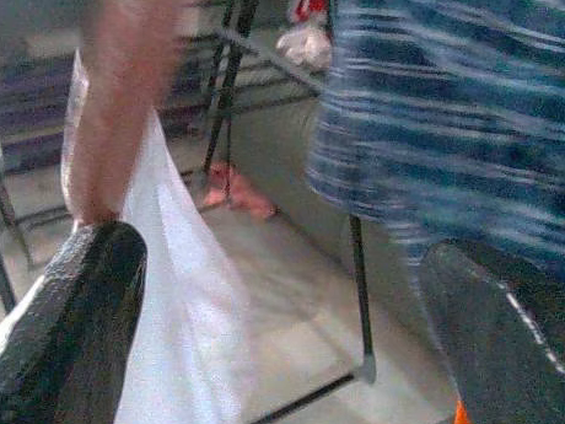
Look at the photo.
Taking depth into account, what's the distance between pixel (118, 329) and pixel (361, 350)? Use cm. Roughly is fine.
roughly 95 centimetres

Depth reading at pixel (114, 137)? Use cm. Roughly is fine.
roughly 8 centimetres

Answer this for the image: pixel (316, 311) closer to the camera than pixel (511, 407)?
nope

